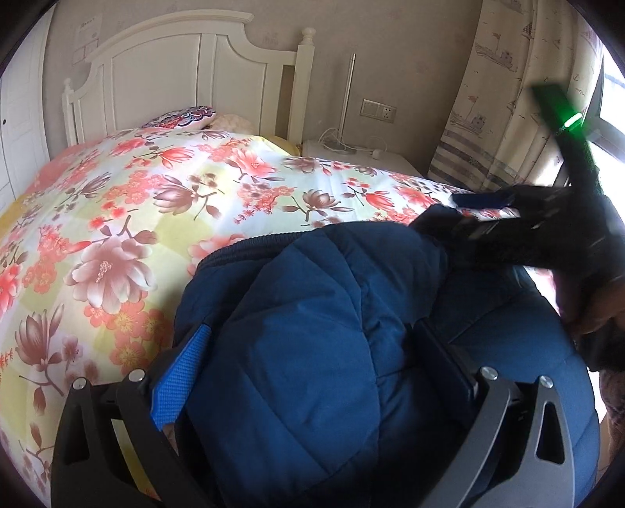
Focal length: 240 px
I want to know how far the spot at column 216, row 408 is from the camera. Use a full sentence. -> The depth of the spot at column 216, row 408 is 6.8 cm.
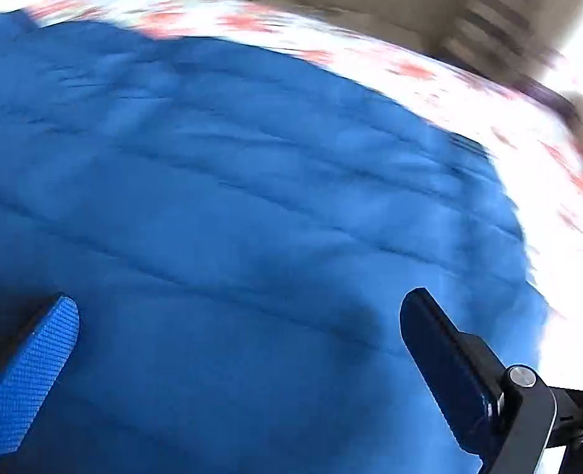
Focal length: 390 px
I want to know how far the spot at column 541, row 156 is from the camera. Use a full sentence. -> The depth of the spot at column 541, row 156 is 38.8 cm.
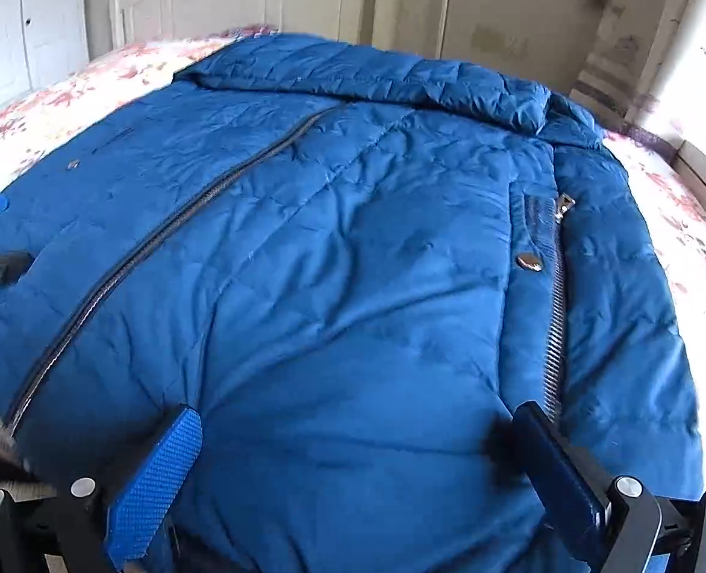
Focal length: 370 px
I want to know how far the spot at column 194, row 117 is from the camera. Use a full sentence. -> The depth of the spot at column 194, row 117 is 28.4 cm.
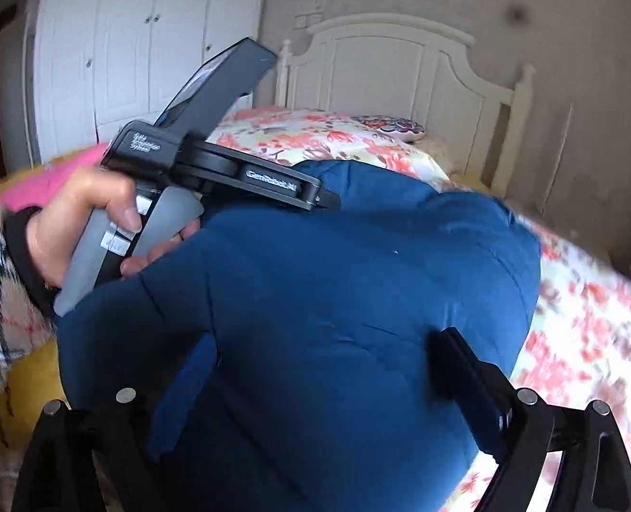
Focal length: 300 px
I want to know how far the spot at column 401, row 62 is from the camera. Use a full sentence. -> The depth of the spot at column 401, row 62 is 110.2 cm.
